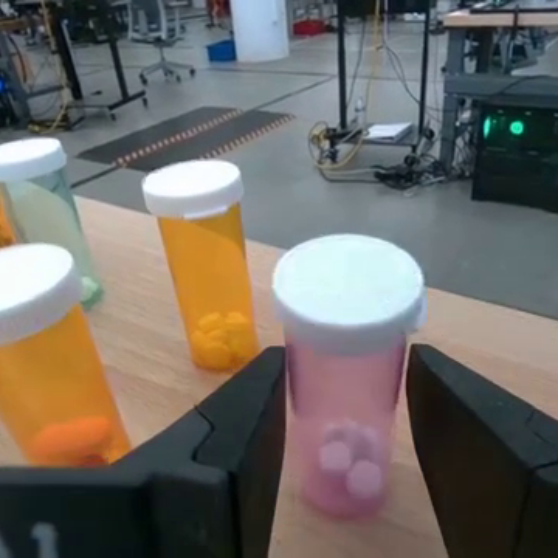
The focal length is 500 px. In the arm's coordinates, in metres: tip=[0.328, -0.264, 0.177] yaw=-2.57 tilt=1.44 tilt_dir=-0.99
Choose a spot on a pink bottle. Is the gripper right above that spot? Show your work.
Pink bottle: at (347, 278)
Spot straight below the gripper: (351, 366)
Offset right in the image ~ 0.000 m
Offset up in the image ~ -0.004 m
Image right, in the arm's axes = (cos(yaw), sin(yaw)) = (cos(-2.57), sin(-2.57)) = (-0.841, -0.541)
Image up, in the arm's axes = (-sin(yaw), cos(yaw)) = (0.541, -0.841)
Move = offset right * image right + offset up * image up = 0.000 * (-0.841, -0.541) + (-0.004) * (0.541, -0.841) = (-0.002, 0.003) m
New position = tip + move = (0.328, -0.264) + (-0.002, 0.003) = (0.326, -0.261) m
Distance to move = sqrt((-0.002)**2 + 0.003**2) = 0.004 m
Lined up (within 0.02 m)? 0.004 < 0.02, so yes
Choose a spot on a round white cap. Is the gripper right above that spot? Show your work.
Round white cap: at (192, 188)
Spot straight below the gripper: (351, 366)
Offset right in the image ~ -0.037 m
Offset up in the image ~ 0.042 m
Image right, in the arm's axes = (cos(yaw), sin(yaw)) = (cos(-2.57), sin(-2.57)) = (-0.841, -0.541)
Image up, in the arm's axes = (-sin(yaw), cos(yaw)) = (0.541, -0.841)
Move = offset right * image right + offset up * image up = -0.037 * (-0.841, -0.541) + 0.042 * (0.541, -0.841) = (0.054, -0.015) m
New position = tip + move = (0.328, -0.264) + (0.054, -0.015) = (0.382, -0.279) m
Distance to move = sqrt(0.054**2 + (-0.015)**2) = 0.056 m
Lined up (within 0.02 m)? 0.056 >= 0.02, so no
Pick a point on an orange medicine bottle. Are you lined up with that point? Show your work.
Orange medicine bottle: at (3, 303)
Spot straight below the gripper: (351, 366)
Offset right in the image ~ -0.064 m
Offset up in the image ~ -0.009 m (measured parallel to the ground, though from here the point appears above the landing spot)
Image right, in the arm's axes = (cos(yaw), sin(yaw)) = (cos(-2.57), sin(-2.57)) = (-0.841, -0.541)
Image up, in the arm's axes = (-sin(yaw), cos(yaw)) = (0.541, -0.841)
Move = offset right * image right + offset up * image up = -0.064 * (-0.841, -0.541) + (-0.009) * (0.541, -0.841) = (0.049, 0.042) m
New position = tip + move = (0.328, -0.264) + (0.049, 0.042) = (0.377, -0.222) m
Distance to move = sqrt(0.049**2 + 0.042**2) = 0.065 m
Lined up (within 0.02 m)? 0.065 >= 0.02, so no
